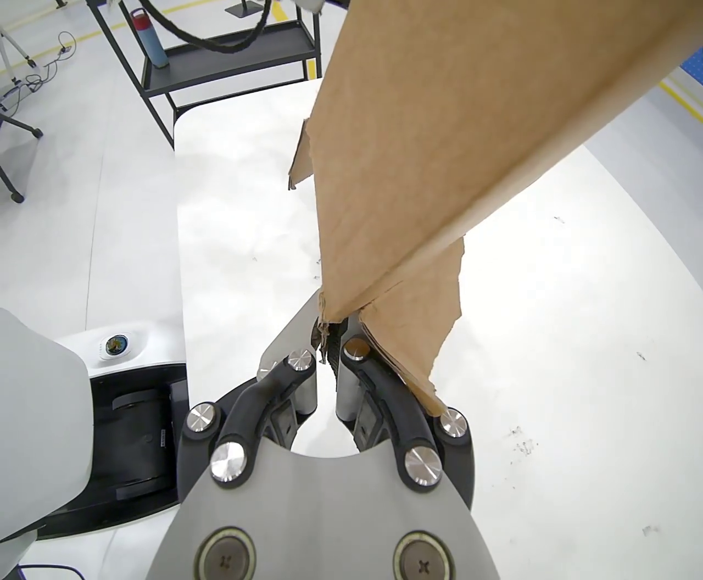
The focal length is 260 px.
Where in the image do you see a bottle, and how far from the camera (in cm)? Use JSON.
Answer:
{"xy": [154, 37], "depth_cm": 95.8}

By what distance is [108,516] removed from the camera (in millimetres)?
490

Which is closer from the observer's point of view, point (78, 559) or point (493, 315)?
point (493, 315)

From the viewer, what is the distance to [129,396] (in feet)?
2.078

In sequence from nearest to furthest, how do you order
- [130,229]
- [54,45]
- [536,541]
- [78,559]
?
[536,541]
[78,559]
[130,229]
[54,45]

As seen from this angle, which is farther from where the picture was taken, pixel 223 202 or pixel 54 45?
pixel 54 45

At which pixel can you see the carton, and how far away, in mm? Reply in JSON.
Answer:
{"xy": [440, 138], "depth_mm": 51}

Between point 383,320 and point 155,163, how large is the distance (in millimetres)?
1566

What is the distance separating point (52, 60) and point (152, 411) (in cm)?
284.3

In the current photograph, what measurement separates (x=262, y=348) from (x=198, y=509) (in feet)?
0.726

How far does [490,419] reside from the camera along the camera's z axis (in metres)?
0.229

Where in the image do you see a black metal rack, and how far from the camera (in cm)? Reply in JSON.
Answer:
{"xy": [231, 60], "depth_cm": 102.5}

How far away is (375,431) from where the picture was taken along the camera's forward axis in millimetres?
73

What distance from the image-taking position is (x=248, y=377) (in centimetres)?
25.7

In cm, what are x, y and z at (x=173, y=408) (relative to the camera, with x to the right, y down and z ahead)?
(-38.5, 30.4, 64.8)

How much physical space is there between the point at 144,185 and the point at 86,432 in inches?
50.31

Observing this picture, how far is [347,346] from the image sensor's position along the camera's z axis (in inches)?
3.40

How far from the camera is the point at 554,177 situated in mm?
333

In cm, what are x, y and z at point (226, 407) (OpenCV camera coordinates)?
(-3.1, 3.6, 7.9)

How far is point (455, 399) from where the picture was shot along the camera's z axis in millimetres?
238
